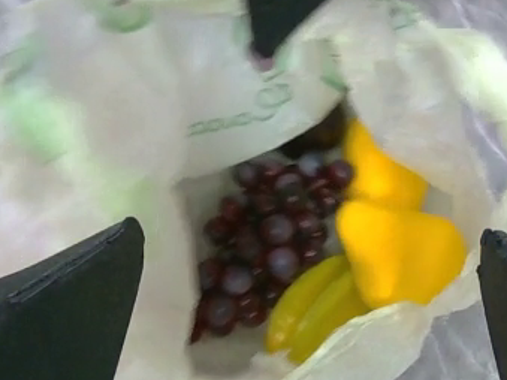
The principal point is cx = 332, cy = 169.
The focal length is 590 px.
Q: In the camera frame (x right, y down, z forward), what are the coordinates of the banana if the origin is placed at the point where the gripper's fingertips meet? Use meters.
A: -0.006, 0.077, 0.241
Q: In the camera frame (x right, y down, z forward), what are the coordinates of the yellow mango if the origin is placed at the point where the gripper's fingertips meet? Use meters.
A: 0.053, 0.035, 0.233
